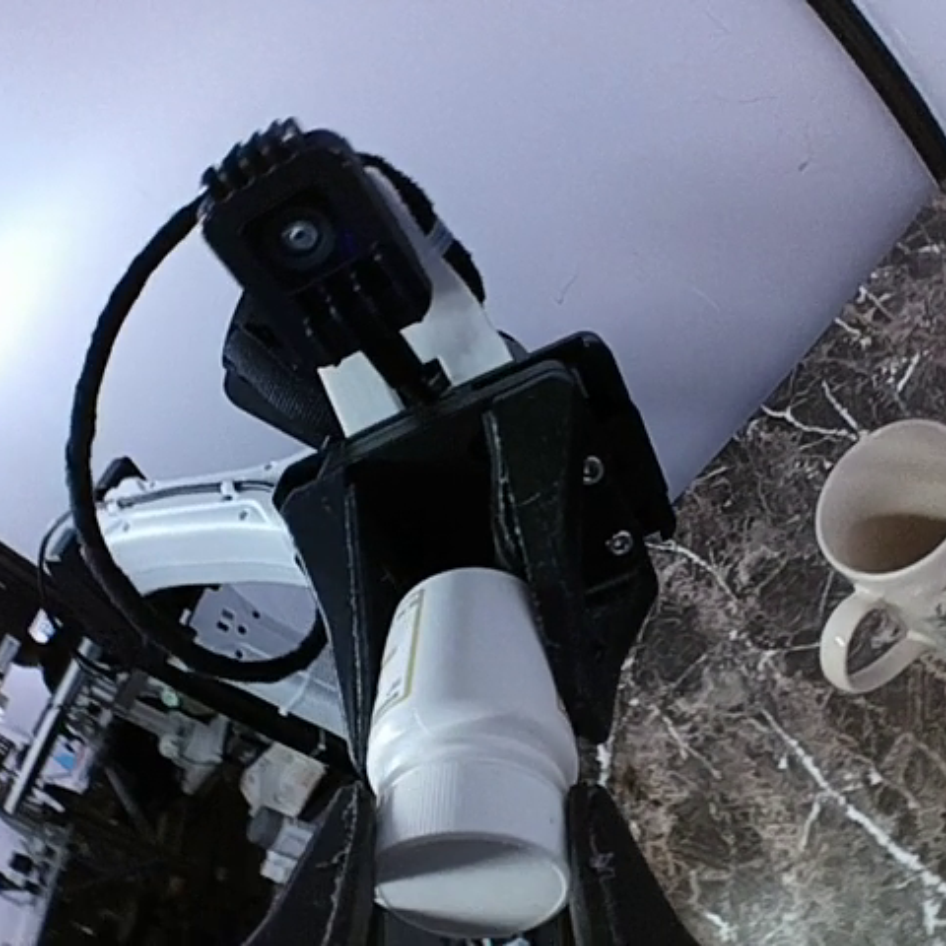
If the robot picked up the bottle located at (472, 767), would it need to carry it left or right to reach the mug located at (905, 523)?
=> right
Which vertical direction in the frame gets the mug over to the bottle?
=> down
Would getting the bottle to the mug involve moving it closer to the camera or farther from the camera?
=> farther
